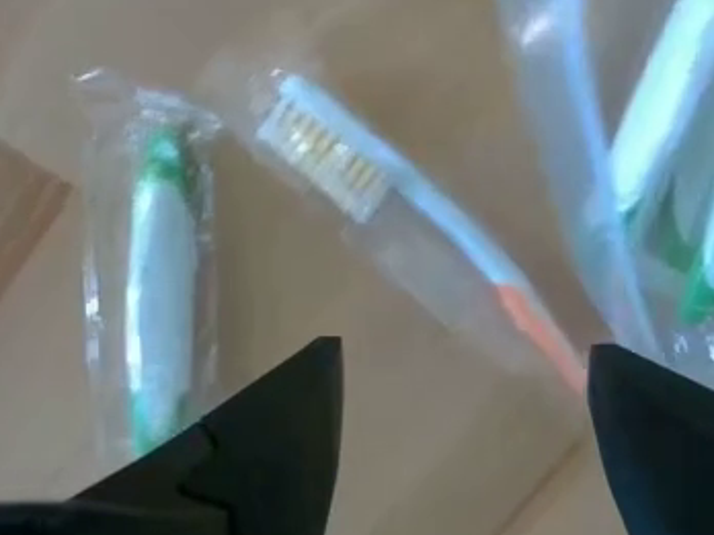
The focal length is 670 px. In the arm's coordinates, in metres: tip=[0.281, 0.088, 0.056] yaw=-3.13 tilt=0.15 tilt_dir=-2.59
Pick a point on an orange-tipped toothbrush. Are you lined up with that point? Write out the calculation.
Orange-tipped toothbrush: at (403, 236)
Spot straight below the gripper: (425, 276)
Offset right in the picture: about -0.006 m
Offset up in the picture: about 0.010 m
Picture right, in the arm's axes = (cos(yaw), sin(yaw)) = (cos(-3.13), sin(-3.13)) = (-1.000, -0.012)
Picture up, in the arm's axes = (-sin(yaw), cos(yaw)) = (0.012, -1.000)
Move = offset right * picture right + offset up * picture up = -0.006 * (-1.000, -0.012) + 0.010 * (0.012, -1.000) = (0.006, -0.010) m
New position = tip + move = (0.281, 0.088) + (0.006, -0.010) = (0.287, 0.078) m
Length of the move = sqrt(0.006^2 + (-0.010)^2) = 0.012 m
Lined up (within 0.02 m)? 0.012 < 0.02, so yes
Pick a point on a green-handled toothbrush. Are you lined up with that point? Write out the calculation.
Green-handled toothbrush: at (163, 287)
Spot straight below the gripper: (425, 276)
Offset right in the picture: about -0.059 m
Offset up in the picture: about 0.001 m
Picture right, in the arm's axes = (cos(yaw), sin(yaw)) = (cos(-3.13), sin(-3.13)) = (-1.000, -0.012)
Picture up, in the arm's axes = (-sin(yaw), cos(yaw)) = (0.012, -1.000)
Move = offset right * picture right + offset up * picture up = -0.059 * (-1.000, -0.012) + 0.001 * (0.012, -1.000) = (0.059, 0.000) m
New position = tip + move = (0.281, 0.088) + (0.059, 0.000) = (0.340, 0.088) m
Length of the move = sqrt(0.059^2 + 0.000^2) = 0.059 m
Lined up (within 0.02 m)? 0.059 >= 0.02, so no
